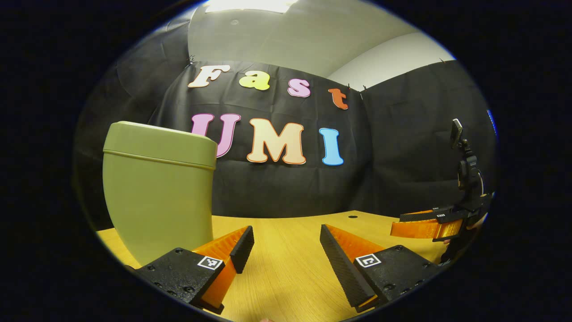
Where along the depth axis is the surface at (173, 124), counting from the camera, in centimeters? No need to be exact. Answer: 60
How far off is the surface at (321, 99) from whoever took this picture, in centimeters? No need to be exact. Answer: 93
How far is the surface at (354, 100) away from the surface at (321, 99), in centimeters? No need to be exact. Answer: 30
